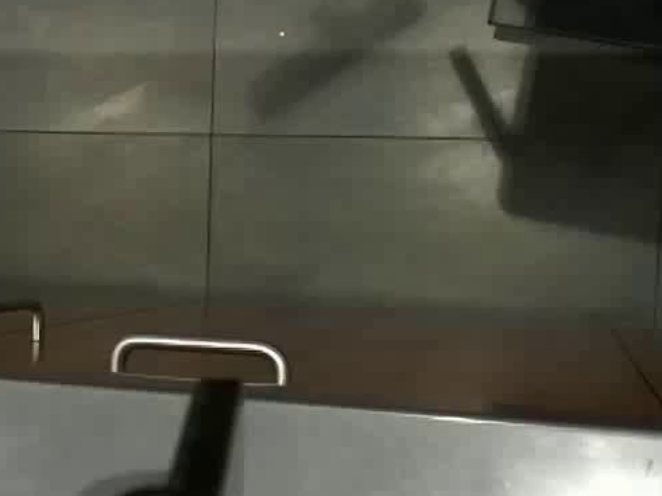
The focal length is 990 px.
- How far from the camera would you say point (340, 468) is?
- ~0.42 metres.
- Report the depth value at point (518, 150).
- ~1.27 metres.
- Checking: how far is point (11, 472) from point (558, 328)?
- ~0.92 metres.
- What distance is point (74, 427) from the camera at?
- ~0.45 metres.
